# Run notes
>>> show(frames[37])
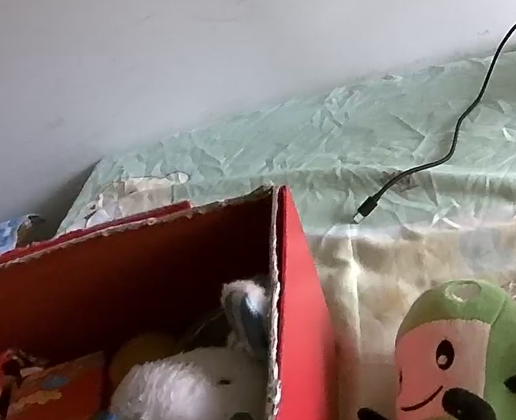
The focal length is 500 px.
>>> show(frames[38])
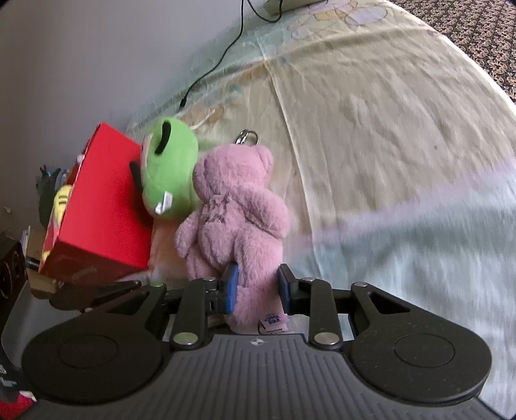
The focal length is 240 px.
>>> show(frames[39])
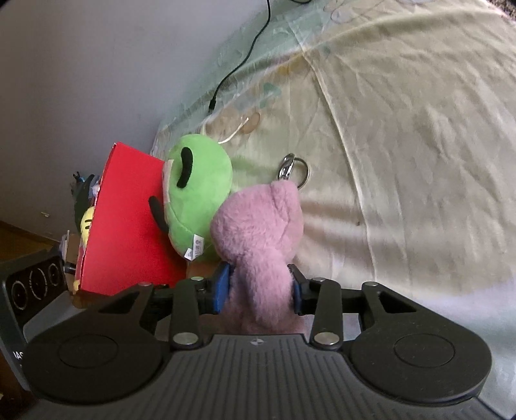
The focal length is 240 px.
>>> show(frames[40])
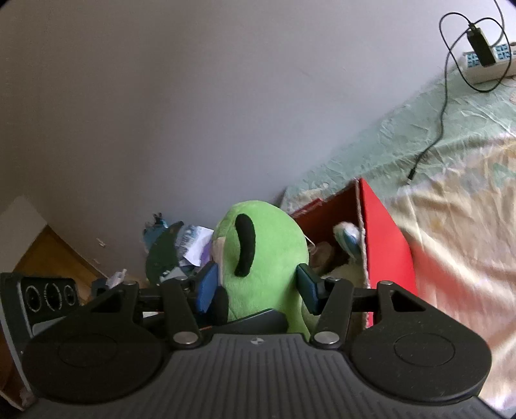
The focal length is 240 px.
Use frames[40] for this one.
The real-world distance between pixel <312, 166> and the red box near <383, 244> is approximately five hundred fourteen millimetres.
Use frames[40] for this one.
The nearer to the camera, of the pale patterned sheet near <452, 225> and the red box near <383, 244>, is the red box.
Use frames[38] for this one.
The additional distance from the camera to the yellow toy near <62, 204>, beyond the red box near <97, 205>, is seventy-six millimetres.
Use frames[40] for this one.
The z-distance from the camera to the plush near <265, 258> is one hundred forty-one millimetres.
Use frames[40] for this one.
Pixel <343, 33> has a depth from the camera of four hundred two millimetres.
